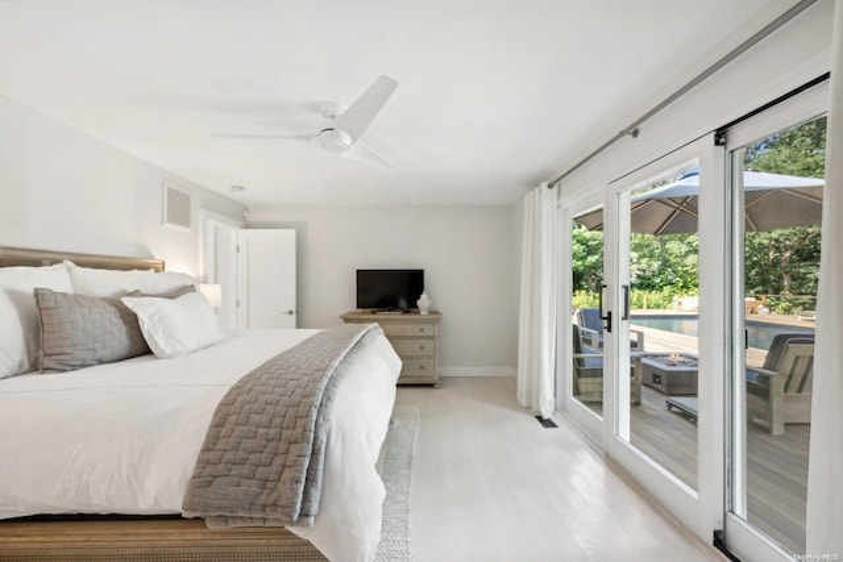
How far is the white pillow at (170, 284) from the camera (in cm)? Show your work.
Edge pixels: (146, 283), (197, 282)
Real span ≈ 37.2 cm
Apparent span = sqrt((197 - 146)^2 + (283 - 282)^2) = 51 px
Focal length ≈ 350 px
Distance from the camera = focal length * real span / apparent span = 350 * 37.2 / 51 = 255.3 cm
